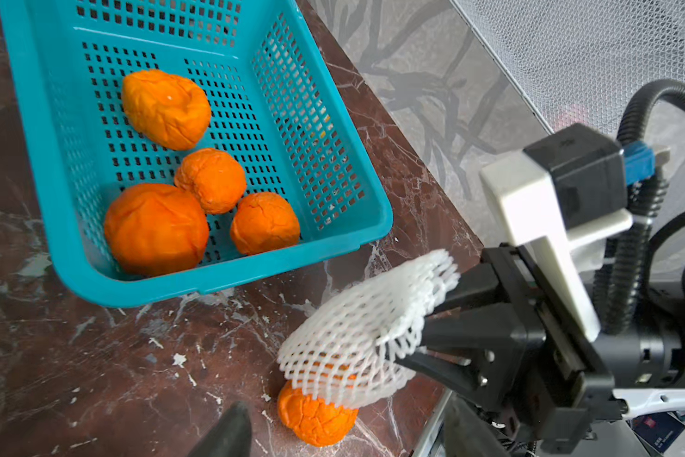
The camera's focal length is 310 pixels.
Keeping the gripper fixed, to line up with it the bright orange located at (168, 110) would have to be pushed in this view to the right.
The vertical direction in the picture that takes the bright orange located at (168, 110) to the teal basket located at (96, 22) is up.
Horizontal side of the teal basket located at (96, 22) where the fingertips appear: right
